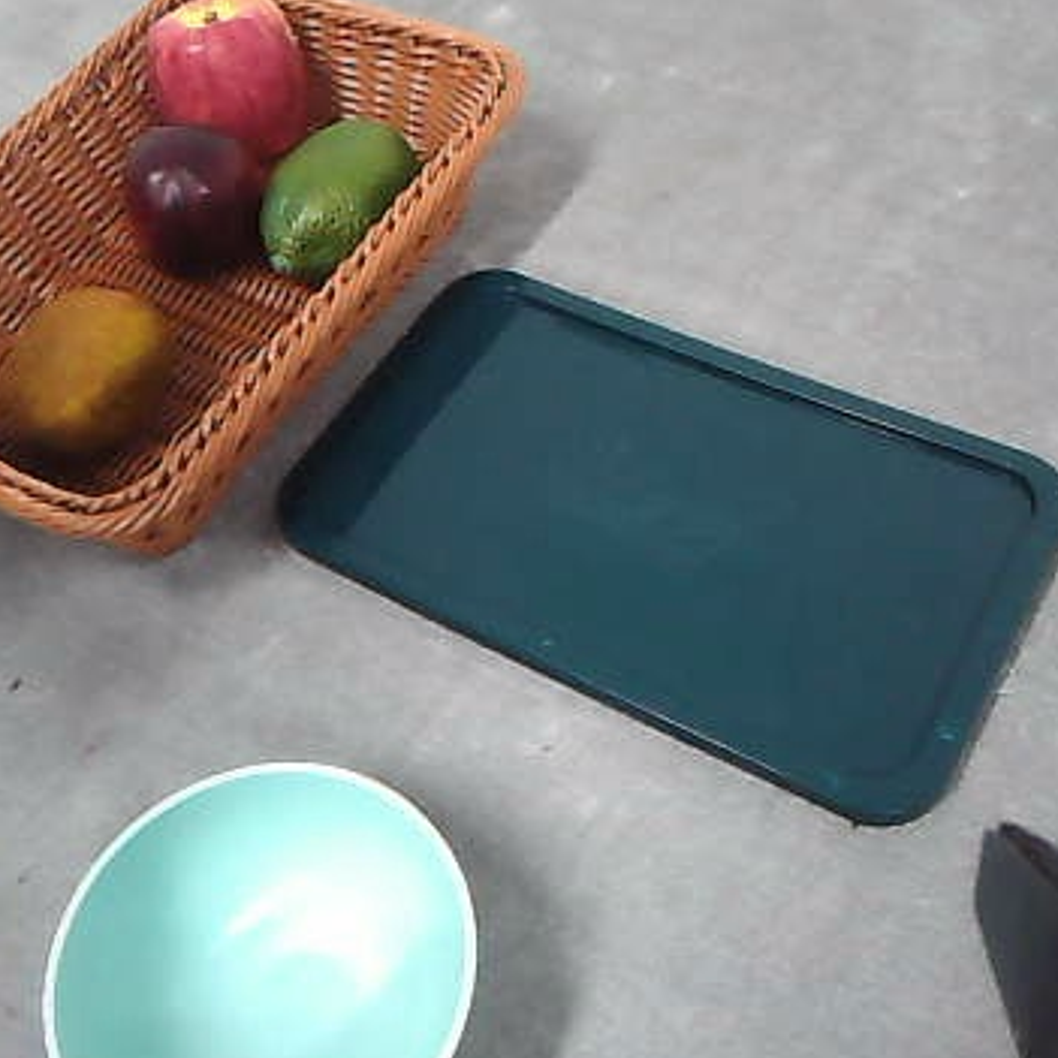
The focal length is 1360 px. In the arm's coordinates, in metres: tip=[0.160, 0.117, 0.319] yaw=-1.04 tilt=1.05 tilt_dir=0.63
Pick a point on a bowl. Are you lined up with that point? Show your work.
Bowl: at (263, 978)
Going straight down, the gripper lands: below the image
Gap right in the image ≈ -0.113 m
Gap up in the image ≈ 0.107 m
Image right, in the arm's axes = (cos(yaw), sin(yaw)) = (cos(-1.04), sin(-1.04)) = (0.506, -0.862)
Image up, in the arm's axes = (-sin(yaw), cos(yaw)) = (0.862, 0.506)
Move = gap right × image right + gap up × image up = -0.113 × (0.506, -0.862) + 0.107 × (0.862, 0.506) = (0.035, 0.152) m
New position = tip + move = (0.160, 0.117) + (0.035, 0.152) = (0.195, 0.269) m
Length of the move = √(0.035² + 0.152²) = 0.156 m
Lined up (within 0.02 m)? 0.156 ≥ 0.02, so no
